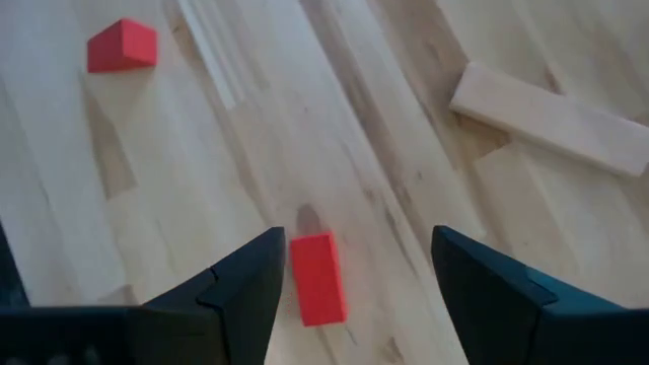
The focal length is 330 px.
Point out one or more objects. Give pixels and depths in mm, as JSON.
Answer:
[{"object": "flat tan plank", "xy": [553, 120], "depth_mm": 210}, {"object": "red block", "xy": [316, 276], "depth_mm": 227}]

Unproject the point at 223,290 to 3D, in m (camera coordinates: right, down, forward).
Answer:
(-0.021, 0.021, 0.065)

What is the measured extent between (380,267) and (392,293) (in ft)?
0.07

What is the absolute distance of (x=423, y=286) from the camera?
0.23 meters

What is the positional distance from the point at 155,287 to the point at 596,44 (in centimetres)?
36.3

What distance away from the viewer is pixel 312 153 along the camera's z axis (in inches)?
9.56

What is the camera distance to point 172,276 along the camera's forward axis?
0.26 meters

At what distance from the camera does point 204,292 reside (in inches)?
2.50

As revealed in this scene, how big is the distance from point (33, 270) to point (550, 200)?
40.7 centimetres

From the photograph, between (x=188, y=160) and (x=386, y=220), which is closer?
(x=386, y=220)

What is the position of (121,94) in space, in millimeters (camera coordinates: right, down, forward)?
(-175, -74, 271)

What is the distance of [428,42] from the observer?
23.3 centimetres

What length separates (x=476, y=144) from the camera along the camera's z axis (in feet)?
0.74

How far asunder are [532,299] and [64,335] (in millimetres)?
72

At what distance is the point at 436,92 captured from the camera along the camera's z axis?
0.757 feet

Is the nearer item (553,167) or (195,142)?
(553,167)

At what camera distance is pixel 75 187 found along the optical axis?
0.27m
